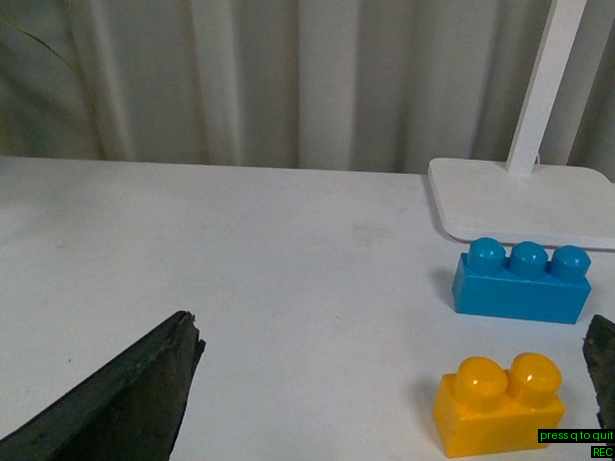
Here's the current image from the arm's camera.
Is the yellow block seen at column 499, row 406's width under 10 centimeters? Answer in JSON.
{"answer": true}

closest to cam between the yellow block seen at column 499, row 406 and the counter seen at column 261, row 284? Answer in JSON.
{"answer": "yellow block"}

